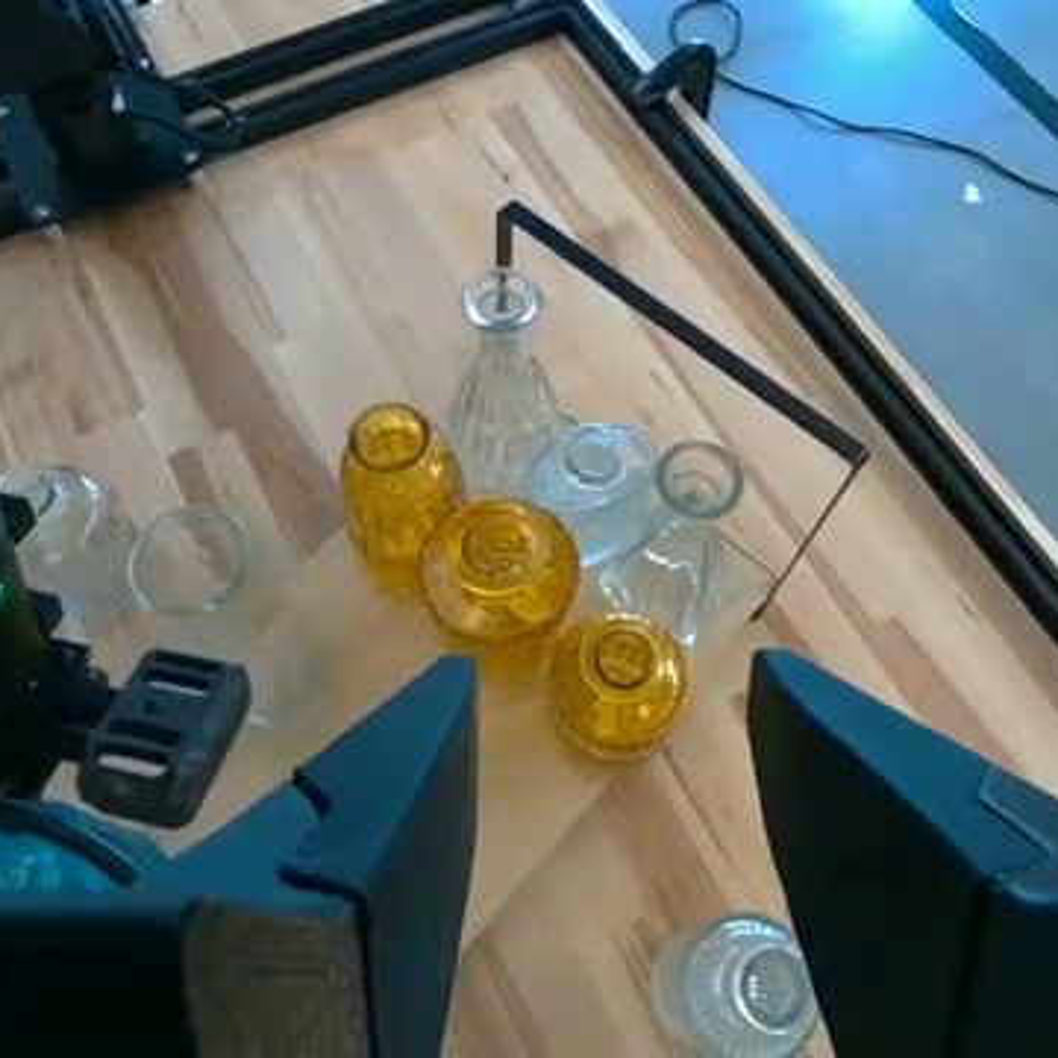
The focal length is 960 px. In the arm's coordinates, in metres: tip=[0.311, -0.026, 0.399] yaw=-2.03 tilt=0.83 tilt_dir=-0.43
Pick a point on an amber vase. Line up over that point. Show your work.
Amber vase: at (498, 556)
Where the gripper would land: (574, 939)
Gap right in the image ≈ -0.032 m
Gap up in the image ≈ 0.145 m
Image right, in the arm's axes = (cos(yaw), sin(yaw)) = (cos(-2.03), sin(-2.03)) = (-0.443, -0.896)
Image up, in the arm's axes = (-sin(yaw), cos(yaw)) = (0.896, -0.443)
Move = gap right * image right + gap up * image up = -0.032 * (-0.443, -0.896) + 0.145 * (0.896, -0.443) = (0.144, -0.036) m
Target = tip + move = (0.311, -0.026) + (0.144, -0.036) = (0.455, -0.062) m
Distance to move = sqrt(0.144^2 + (-0.036)^2) = 0.148 m
Lined up to begin with (within 0.02 m)? 0.148 >= 0.02, so no
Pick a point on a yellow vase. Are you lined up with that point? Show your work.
Yellow vase: at (615, 674)
Where the gripper would land: (574, 939)
Gap right in the image ≈ 0.017 m
Gap up in the image ≈ 0.092 m
Image right, in the arm's axes = (cos(yaw), sin(yaw)) = (cos(-2.03), sin(-2.03)) = (-0.443, -0.896)
Image up, in the arm's axes = (-sin(yaw), cos(yaw)) = (0.896, -0.443)
Move = gap right * image right + gap up * image up = 0.017 * (-0.443, -0.896) + 0.092 * (0.896, -0.443) = (0.075, -0.056) m
Target = tip + move = (0.311, -0.026) + (0.075, -0.056) = (0.386, -0.082) m
Distance to move = sqrt(0.075^2 + (-0.056)^2) = 0.094 m
Lined up (within 0.02 m)? 0.094 >= 0.02, so no
